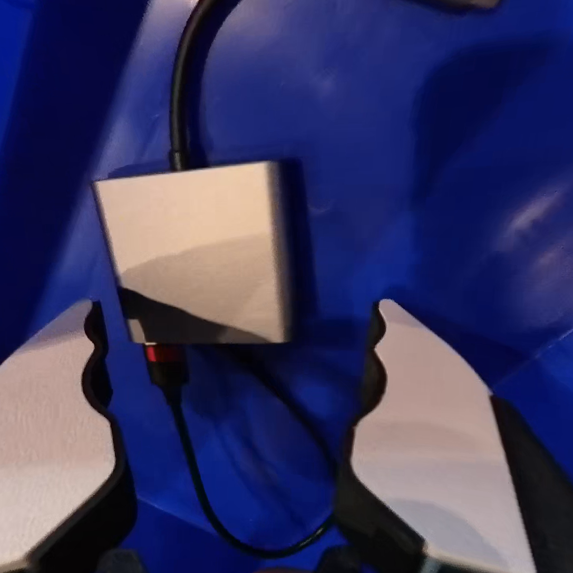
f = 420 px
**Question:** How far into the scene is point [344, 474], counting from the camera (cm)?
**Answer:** Close to 7.3 centimeters.

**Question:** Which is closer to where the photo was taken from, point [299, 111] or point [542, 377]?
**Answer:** Point [299, 111] sits closer.

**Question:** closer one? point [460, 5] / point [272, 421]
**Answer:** Point [460, 5], I think.

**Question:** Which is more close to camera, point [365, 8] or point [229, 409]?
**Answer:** It's point [365, 8].

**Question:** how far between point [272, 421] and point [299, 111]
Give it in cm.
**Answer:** ~12.0 centimeters

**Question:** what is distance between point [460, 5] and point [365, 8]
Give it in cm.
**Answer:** Just about 2.1 centimeters.

